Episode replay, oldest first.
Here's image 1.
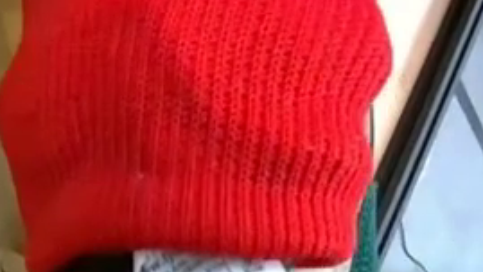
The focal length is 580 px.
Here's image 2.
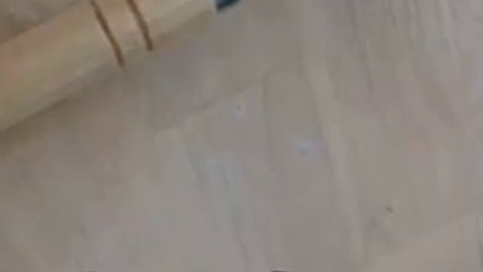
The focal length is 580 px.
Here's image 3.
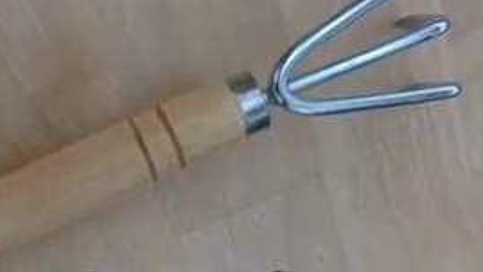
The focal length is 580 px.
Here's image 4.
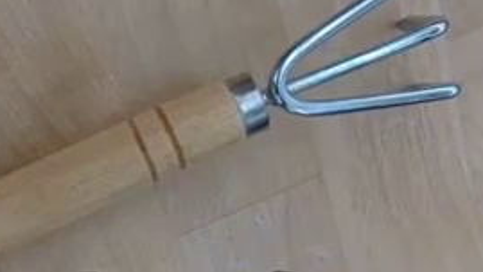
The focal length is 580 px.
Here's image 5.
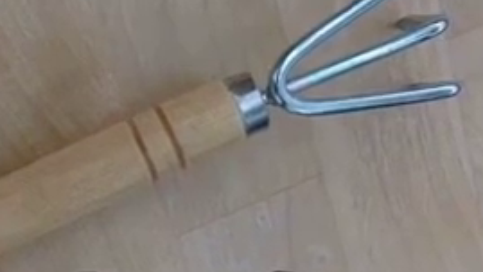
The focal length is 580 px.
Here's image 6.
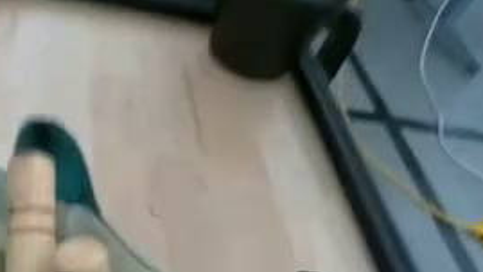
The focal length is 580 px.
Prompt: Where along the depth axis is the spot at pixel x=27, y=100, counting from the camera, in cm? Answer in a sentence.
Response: The depth at the spot at pixel x=27, y=100 is 43.3 cm.

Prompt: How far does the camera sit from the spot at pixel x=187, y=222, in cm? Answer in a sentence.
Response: The spot at pixel x=187, y=222 lies at roughly 40.4 cm from the camera.

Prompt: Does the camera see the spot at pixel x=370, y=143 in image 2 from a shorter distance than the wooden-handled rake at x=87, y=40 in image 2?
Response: no

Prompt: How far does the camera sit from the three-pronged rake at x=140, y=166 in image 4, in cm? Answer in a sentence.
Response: The distance from the camera to the three-pronged rake at x=140, y=166 in image 4 is 12.9 cm.

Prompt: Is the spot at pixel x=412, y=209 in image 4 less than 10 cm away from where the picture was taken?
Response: no

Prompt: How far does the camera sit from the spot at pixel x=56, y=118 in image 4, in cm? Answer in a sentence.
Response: From where the picture was taken, the spot at pixel x=56, y=118 in image 4 is about 14.0 cm away.

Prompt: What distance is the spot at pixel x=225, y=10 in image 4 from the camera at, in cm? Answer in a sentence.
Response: The z-distance from the camera to the spot at pixel x=225, y=10 in image 4 is 15.3 cm.

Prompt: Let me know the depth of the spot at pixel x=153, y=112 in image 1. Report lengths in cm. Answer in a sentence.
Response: Along the camera's viewing axis, the spot at pixel x=153, y=112 in image 1 is 8.0 cm out.

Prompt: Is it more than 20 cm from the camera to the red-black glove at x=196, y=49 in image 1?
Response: no

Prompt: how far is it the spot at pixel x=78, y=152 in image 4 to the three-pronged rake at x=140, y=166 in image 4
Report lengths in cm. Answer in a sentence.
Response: The Euclidean distance from the spot at pixel x=78, y=152 in image 4 to the three-pronged rake at x=140, y=166 in image 4 measures 1.5 cm.

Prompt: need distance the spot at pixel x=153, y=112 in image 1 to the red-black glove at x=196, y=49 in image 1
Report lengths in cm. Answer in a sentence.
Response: The spot at pixel x=153, y=112 in image 1 and the red-black glove at x=196, y=49 in image 1 sit about 1.0 cm from each other.

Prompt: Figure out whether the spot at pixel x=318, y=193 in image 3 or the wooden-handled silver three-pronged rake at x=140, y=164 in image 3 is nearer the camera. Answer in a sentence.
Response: Comparing how far the wooden-handled silver three-pronged rake at x=140, y=164 in image 3 and the spot at pixel x=318, y=193 in image 3 are from the camera, the nearer is the wooden-handled silver three-pronged rake at x=140, y=164 in image 3.

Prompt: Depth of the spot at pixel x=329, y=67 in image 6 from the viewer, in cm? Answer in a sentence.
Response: The photo places the spot at pixel x=329, y=67 in image 6 at a depth of 66.6 cm.

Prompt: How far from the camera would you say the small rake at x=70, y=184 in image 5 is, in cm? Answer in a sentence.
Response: Relative to the camera, the small rake at x=70, y=184 in image 5 sits at a depth of 12.6 cm.

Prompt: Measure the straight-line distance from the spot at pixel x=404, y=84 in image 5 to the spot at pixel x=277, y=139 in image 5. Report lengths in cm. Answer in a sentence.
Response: The spot at pixel x=404, y=84 in image 5 and the spot at pixel x=277, y=139 in image 5 sit about 4.1 cm from each other.

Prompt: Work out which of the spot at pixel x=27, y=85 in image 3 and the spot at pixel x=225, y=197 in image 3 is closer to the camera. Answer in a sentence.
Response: Between the spot at pixel x=27, y=85 in image 3 and the spot at pixel x=225, y=197 in image 3, the one closer to the camera is the spot at pixel x=27, y=85 in image 3.

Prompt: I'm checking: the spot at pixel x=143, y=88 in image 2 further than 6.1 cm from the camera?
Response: yes

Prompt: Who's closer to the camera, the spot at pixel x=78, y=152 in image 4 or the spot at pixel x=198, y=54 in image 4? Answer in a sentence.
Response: Between the spot at pixel x=198, y=54 in image 4 and the spot at pixel x=78, y=152 in image 4, the nearer to the camera turns out to be the spot at pixel x=78, y=152 in image 4.

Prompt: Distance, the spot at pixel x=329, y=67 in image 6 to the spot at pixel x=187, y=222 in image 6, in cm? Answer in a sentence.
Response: The actual distance between the spot at pixel x=329, y=67 in image 6 and the spot at pixel x=187, y=222 in image 6 is close to 32.0 cm.

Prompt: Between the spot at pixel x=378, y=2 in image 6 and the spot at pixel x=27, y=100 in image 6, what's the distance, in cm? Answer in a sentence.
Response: The 3D distance between the spot at pixel x=378, y=2 in image 6 and the spot at pixel x=27, y=100 in image 6 comes to 296.1 cm.

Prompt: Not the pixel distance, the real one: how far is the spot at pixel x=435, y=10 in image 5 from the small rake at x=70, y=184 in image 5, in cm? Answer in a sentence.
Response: The estimated distance from the small rake at x=70, y=184 in image 5 to the spot at pixel x=435, y=10 in image 5 is 11.3 cm.

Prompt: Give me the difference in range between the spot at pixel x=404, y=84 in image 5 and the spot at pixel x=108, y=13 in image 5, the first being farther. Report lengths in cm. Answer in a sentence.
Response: Along the depth axis, the spot at pixel x=404, y=84 in image 5 lies beyond the spot at pixel x=108, y=13 in image 5 by 3.6 cm.

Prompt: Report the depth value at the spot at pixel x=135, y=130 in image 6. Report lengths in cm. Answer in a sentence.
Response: The distance from the camera to the spot at pixel x=135, y=130 in image 6 comes out to 45.5 cm.

